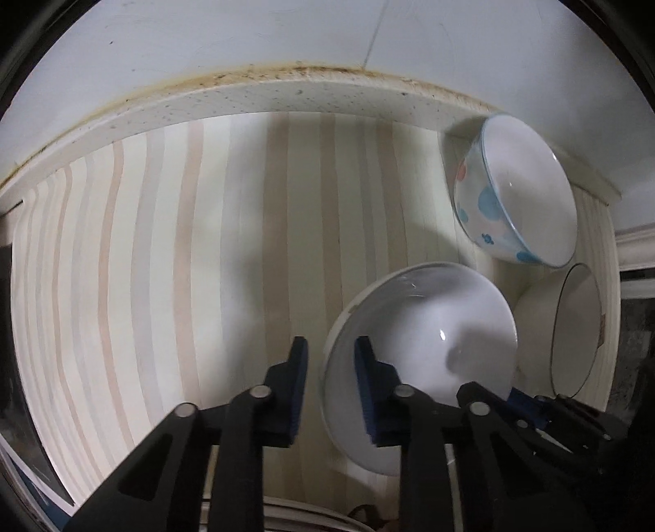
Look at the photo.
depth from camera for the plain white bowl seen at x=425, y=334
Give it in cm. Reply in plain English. The photo places the plain white bowl seen at x=425, y=334 at a depth of 15.1 centimetres.
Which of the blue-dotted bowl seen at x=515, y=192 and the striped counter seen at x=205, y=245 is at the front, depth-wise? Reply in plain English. Of the blue-dotted bowl seen at x=515, y=192 and the striped counter seen at x=205, y=245, the shallower in depth is the striped counter.
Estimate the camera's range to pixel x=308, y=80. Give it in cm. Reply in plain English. Along the camera's viewing axis, pixel x=308, y=80 is 13.7 centimetres out.
